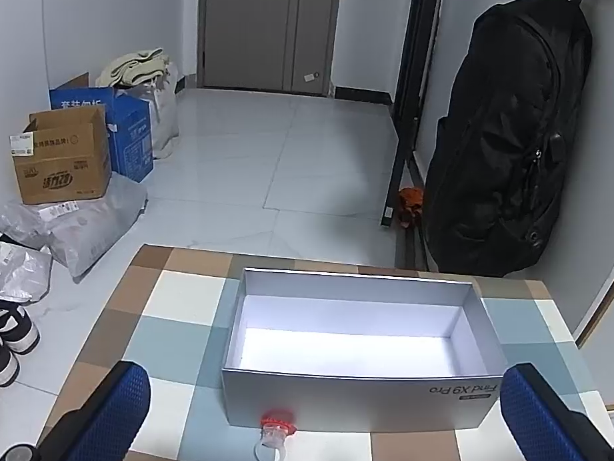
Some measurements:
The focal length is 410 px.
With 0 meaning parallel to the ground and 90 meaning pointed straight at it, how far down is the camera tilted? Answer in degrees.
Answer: about 34°
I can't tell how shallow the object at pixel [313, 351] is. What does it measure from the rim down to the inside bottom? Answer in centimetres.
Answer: about 6cm
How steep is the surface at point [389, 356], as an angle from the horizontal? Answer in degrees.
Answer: about 1°
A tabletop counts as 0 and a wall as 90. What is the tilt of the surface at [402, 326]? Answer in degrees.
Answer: about 80°
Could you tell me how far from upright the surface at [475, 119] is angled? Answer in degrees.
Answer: about 9°
